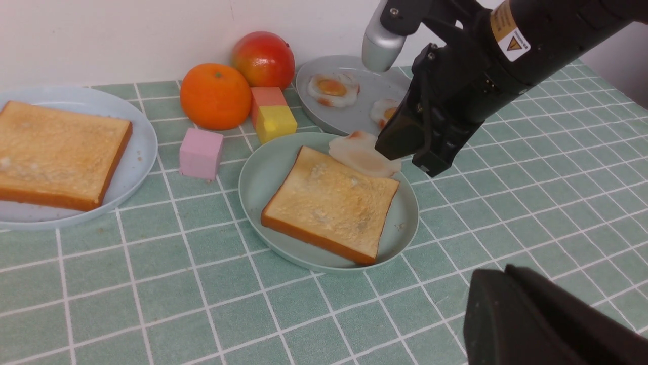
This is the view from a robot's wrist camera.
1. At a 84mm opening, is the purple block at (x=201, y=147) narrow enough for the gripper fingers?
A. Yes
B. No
A
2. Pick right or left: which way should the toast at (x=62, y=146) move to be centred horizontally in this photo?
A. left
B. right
B
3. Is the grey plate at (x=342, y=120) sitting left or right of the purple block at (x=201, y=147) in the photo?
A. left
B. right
B
